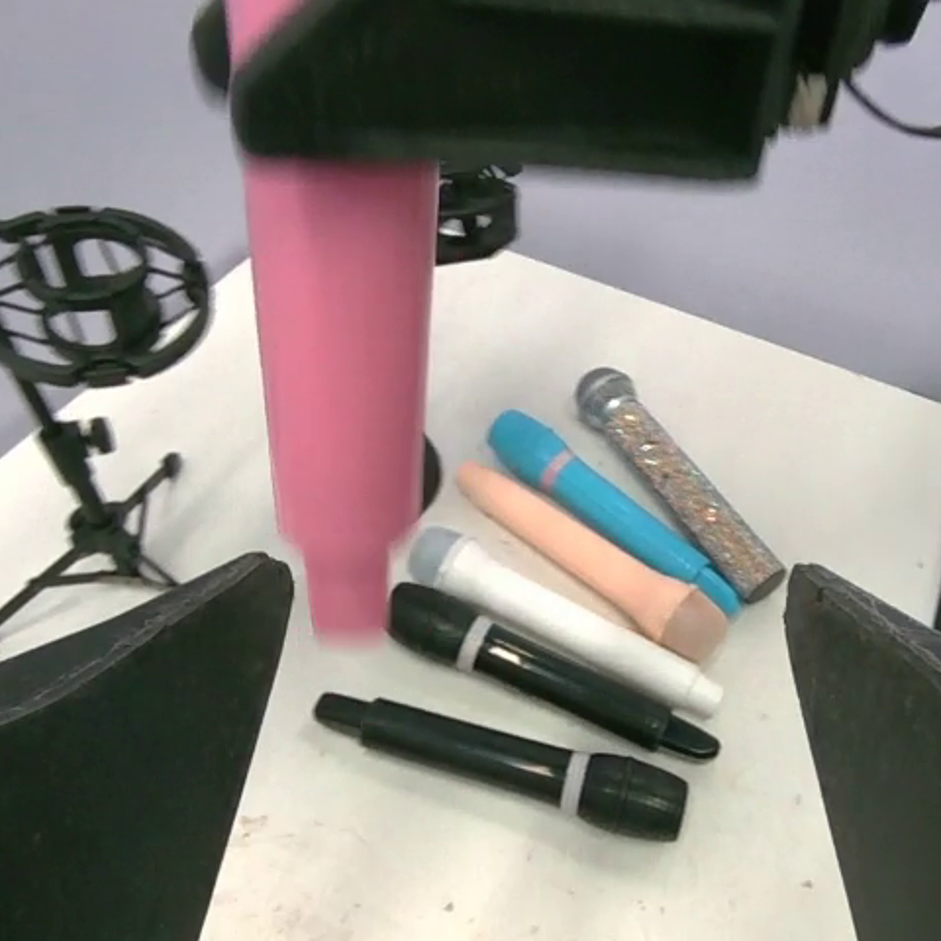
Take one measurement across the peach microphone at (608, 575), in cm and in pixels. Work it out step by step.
Actual size ≈ 23.1 cm
Edges: (459, 487), (721, 641)
Apparent size = √((721 - 459)² + (641 - 487)²) = 304 px
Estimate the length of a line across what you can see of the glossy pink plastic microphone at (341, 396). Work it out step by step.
Actual size ≈ 2.9 cm
Edges: (265, 396), (422, 396)
Apparent size = 422 - 265 = 157 px
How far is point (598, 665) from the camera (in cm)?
56.1
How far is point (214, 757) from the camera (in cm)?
11.9
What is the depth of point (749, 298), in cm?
84.8
